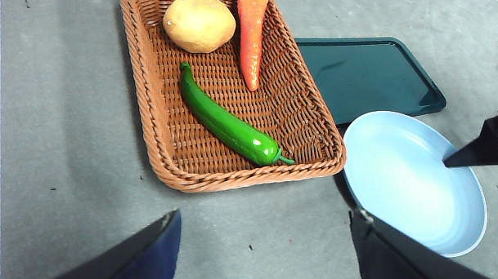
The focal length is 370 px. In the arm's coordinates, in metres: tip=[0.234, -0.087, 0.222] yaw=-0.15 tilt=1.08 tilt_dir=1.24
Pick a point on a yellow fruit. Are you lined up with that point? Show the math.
Yellow fruit: pixel (199, 22)
Spot straight below the gripper: below the picture
Error right in the picture ≈ -0.037 m
Error up in the picture ≈ 0.301 m
Picture right, in the arm's axes = (cos(yaw), sin(yaw)) = (cos(-0.15), sin(-0.15)) = (0.989, -0.149)
Picture up, in the arm's axes = (-sin(yaw), cos(yaw)) = (0.149, 0.989)
Move = error right · picture right + error up · picture up = -0.037 · (0.989, -0.149) + 0.301 · (0.149, 0.989) = (0.008, 0.303) m
Target = tip + move = (0.234, -0.087) + (0.008, 0.303) = (0.242, 0.216) m
Distance to move = √(0.008² + 0.303²) = 0.303 m
Lined up (within 0.02 m)? 0.303 ≥ 0.02, so no
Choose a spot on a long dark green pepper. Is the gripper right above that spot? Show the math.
Long dark green pepper: pixel (229, 125)
Spot straight below the gripper: below the picture
Error right in the picture ≈ 0.011 m
Error up in the picture ≈ 0.190 m
Picture right, in the arm's axes = (cos(yaw), sin(yaw)) = (cos(-0.15), sin(-0.15)) = (0.989, -0.149)
Picture up, in the arm's axes = (-sin(yaw), cos(yaw)) = (0.149, 0.989)
Move = error right · picture right + error up · picture up = 0.011 · (0.989, -0.149) + 0.190 · (0.149, 0.989) = (0.039, 0.186) m
Target = tip + move = (0.234, -0.087) + (0.039, 0.186) = (0.273, 0.099) m
Distance to move = √(0.039² + 0.186²) = 0.190 m
Lined up (within 0.02 m)? 0.190 ≥ 0.02, so no
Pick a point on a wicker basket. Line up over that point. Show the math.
Wicker basket: pixel (155, 125)
Spot straight below the gripper: below the picture
Error right in the picture ≈ -0.056 m
Error up in the picture ≈ 0.159 m
Picture right, in the arm's axes = (cos(yaw), sin(yaw)) = (cos(-0.15), sin(-0.15)) = (0.989, -0.149)
Picture up, in the arm's axes = (-sin(yaw), cos(yaw)) = (0.149, 0.989)
Move = error right · picture right + error up · picture up = -0.056 · (0.989, -0.149) + 0.159 · (0.149, 0.989) = (-0.032, 0.166) m
Target = tip + move = (0.234, -0.087) + (-0.032, 0.166) = (0.202, 0.079) m
Distance to move = √((-0.032)² + 0.166²) = 0.169 m
Already lined up (within 0.02 m)? 0.169 ≥ 0.02, so no
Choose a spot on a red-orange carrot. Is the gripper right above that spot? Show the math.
Red-orange carrot: pixel (251, 27)
Spot straight below the gripper: below the picture
Error right in the picture ≈ 0.024 m
Error up in the picture ≈ 0.332 m
Picture right, in the arm's axes = (cos(yaw), sin(yaw)) = (cos(-0.15), sin(-0.15)) = (0.989, -0.149)
Picture up, in the arm's axes = (-sin(yaw), cos(yaw)) = (0.149, 0.989)
Move = error right · picture right + error up · picture up = 0.024 · (0.989, -0.149) + 0.332 · (0.149, 0.989) = (0.073, 0.325) m
Target = tip + move = (0.234, -0.087) + (0.073, 0.325) = (0.307, 0.238) m
Distance to move = √(0.073² + 0.325²) = 0.333 m
Lined up (within 0.02 m)? 0.333 ≥ 0.02, so no
